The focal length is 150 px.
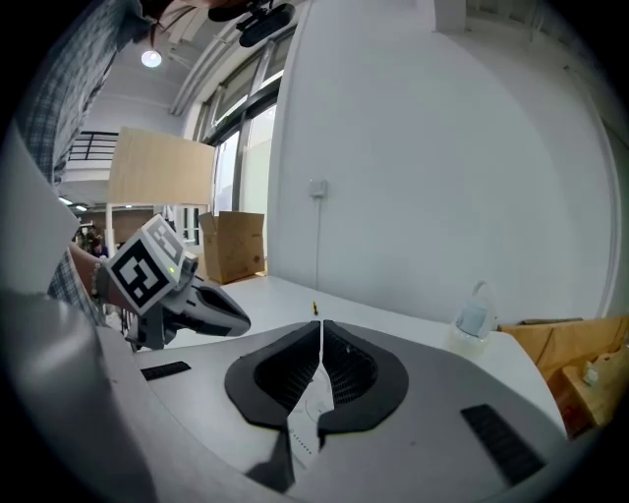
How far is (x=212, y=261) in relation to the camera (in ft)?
2.657

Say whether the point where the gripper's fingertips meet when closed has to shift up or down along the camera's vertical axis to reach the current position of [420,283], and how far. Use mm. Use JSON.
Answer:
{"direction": "down", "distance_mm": 80}

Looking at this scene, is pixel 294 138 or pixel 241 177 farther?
pixel 241 177

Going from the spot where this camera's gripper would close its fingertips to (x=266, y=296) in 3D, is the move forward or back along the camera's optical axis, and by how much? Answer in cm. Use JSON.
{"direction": "forward", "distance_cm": 50.4}

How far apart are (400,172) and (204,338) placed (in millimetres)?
876

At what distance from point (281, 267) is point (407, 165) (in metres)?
0.852

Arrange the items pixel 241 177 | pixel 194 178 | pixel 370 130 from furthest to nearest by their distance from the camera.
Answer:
pixel 241 177 → pixel 194 178 → pixel 370 130

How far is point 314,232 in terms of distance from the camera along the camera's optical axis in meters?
0.765

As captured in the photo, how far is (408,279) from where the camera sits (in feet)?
1.831

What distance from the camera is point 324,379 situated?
0.238m

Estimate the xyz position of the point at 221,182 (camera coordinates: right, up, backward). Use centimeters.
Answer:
(-143.3, 101.0, -184.0)

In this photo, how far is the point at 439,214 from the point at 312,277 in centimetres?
66.8

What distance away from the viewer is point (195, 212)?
2.393 metres

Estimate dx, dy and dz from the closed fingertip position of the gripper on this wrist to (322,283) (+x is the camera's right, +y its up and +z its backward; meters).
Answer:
(0.026, -0.119, -0.671)

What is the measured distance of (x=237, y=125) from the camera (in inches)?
61.35

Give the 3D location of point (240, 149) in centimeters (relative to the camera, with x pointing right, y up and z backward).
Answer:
(-96.2, 123.3, -148.0)

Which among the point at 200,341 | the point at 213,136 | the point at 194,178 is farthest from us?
the point at 213,136

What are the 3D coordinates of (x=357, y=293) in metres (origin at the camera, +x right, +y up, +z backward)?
(0.180, -0.201, -0.682)

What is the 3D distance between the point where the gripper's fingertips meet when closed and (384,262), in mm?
574

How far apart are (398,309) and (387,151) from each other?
68.7 cm

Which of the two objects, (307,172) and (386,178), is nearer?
(386,178)

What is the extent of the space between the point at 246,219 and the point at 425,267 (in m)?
1.002

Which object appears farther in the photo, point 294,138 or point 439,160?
point 294,138

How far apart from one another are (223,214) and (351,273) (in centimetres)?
75.7

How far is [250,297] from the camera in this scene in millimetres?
584

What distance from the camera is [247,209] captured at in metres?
1.585

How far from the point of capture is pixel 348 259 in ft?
2.264
